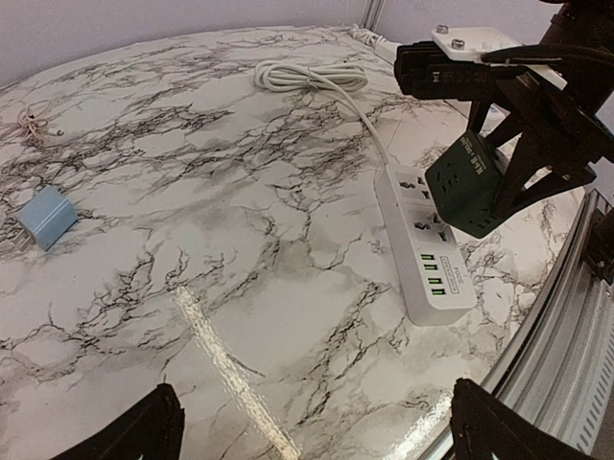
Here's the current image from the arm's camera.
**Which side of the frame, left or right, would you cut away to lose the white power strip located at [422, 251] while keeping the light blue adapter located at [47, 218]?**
right

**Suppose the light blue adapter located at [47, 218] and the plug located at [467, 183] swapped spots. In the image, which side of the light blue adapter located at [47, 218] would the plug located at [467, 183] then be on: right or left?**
left

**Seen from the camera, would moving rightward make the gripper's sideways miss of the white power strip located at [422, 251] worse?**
no

